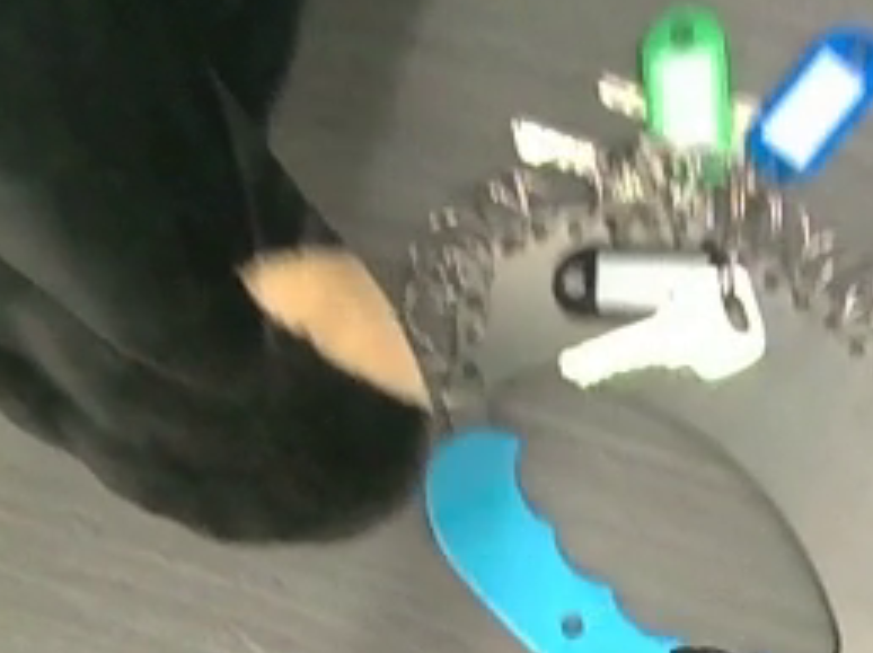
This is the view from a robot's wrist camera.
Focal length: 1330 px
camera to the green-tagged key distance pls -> Roughly 14.4 inches.
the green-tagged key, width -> 0.9 inches, roughly.
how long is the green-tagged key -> Looks like 1.5 inches.
